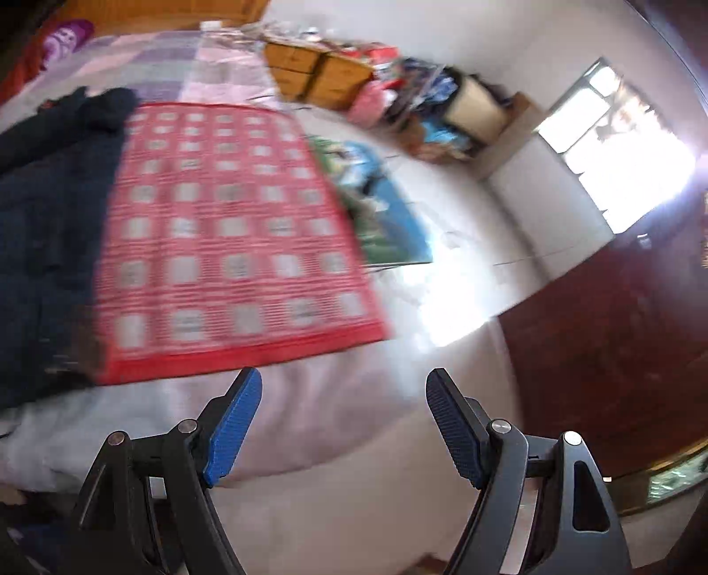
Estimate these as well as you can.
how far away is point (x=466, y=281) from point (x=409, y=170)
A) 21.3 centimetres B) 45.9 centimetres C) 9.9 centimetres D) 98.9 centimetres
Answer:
D
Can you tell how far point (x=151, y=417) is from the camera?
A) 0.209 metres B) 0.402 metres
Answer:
A
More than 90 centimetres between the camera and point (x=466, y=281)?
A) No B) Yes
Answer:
B
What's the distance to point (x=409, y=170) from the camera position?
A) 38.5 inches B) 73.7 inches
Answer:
B
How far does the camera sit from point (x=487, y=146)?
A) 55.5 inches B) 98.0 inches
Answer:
B
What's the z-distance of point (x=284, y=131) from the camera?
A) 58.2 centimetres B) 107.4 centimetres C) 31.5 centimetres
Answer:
A
